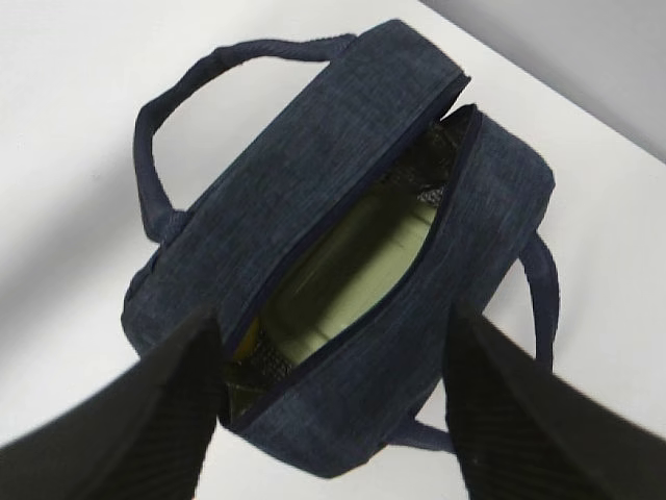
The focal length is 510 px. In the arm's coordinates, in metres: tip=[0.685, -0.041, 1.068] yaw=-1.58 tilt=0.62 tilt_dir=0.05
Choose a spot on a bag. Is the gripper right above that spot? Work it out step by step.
Bag: pixel (359, 169)
Where the gripper would land: (336, 335)
Gap right in the picture ≈ 0.010 m
Gap up in the picture ≈ 0.073 m
Picture right, in the arm's axes = (cos(yaw), sin(yaw)) = (cos(-1.58), sin(-1.58)) = (-0.009, -1.000)
Picture up, in the arm's axes = (-sin(yaw), cos(yaw)) = (1.000, -0.009)
Move = gap right · picture right + gap up · picture up = 0.010 · (-0.009, -1.000) + 0.073 · (1.000, -0.009) = (0.073, -0.011) m
Target = tip + move = (0.685, -0.041) + (0.073, -0.011) = (0.758, -0.052) m
Length of the move = √(0.073² + (-0.011)²) = 0.074 m
Lined up (within 0.02 m)? 0.074 ≥ 0.02, so no
